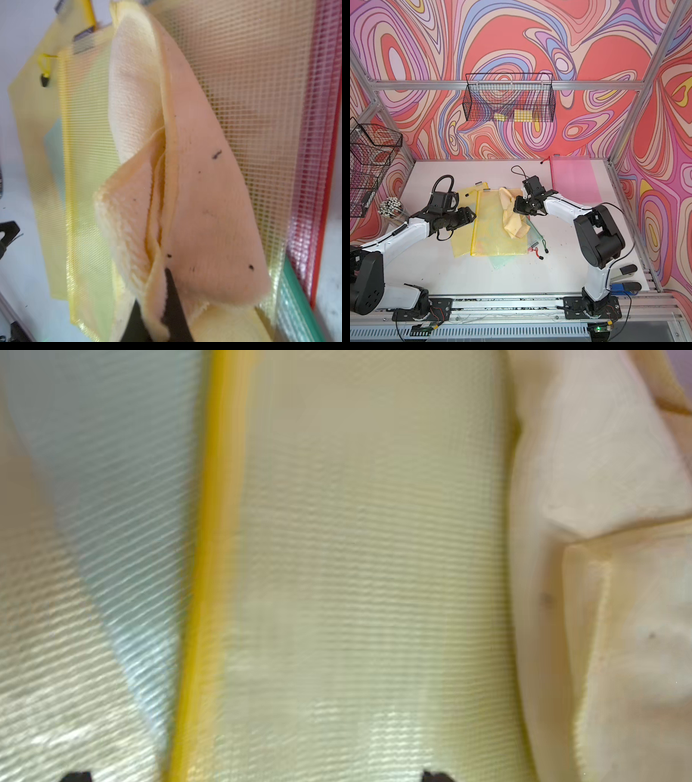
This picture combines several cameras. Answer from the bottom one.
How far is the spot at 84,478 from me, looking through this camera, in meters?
0.129 m
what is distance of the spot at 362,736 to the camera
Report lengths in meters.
0.203 m
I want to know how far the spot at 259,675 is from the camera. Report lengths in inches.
6.8 in
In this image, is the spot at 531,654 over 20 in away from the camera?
No
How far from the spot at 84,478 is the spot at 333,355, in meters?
0.094 m
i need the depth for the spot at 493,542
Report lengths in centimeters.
23.6 cm
